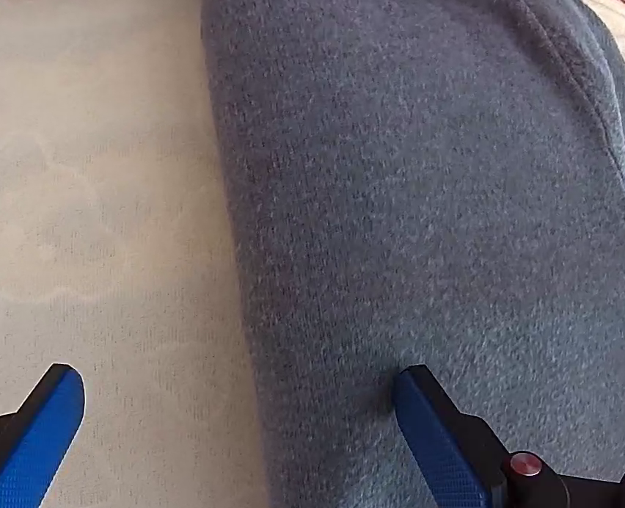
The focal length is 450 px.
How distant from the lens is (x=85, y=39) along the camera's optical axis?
0.611 feet

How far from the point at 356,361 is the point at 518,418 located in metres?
0.062

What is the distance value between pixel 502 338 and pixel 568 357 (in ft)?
0.110

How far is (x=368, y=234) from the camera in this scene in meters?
0.136

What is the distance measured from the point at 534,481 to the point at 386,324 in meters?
0.066

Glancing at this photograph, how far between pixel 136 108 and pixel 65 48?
5.8cm

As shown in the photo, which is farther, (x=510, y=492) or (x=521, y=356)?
(x=521, y=356)

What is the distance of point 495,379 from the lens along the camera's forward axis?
0.132 metres

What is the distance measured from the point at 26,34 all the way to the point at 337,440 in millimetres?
239

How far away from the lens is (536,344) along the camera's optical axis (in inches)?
5.50

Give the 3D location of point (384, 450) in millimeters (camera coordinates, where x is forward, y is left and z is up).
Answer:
(118, -22, -55)

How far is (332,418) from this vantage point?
0.389 ft

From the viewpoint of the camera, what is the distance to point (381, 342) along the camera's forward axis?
12.7 centimetres

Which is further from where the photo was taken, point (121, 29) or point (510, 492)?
point (121, 29)

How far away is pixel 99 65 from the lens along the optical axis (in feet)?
0.605

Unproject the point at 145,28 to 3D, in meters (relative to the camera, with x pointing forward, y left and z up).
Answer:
(0.192, 0.079, 0.112)

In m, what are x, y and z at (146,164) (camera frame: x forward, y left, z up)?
(0.179, 0.069, 0.038)

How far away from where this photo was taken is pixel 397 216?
140 millimetres

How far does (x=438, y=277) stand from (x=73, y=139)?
0.160 meters

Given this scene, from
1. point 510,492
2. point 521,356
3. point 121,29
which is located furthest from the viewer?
point 121,29

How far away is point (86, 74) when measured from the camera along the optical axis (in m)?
0.182

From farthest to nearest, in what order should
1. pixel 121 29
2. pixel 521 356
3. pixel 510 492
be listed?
pixel 121 29 > pixel 521 356 > pixel 510 492
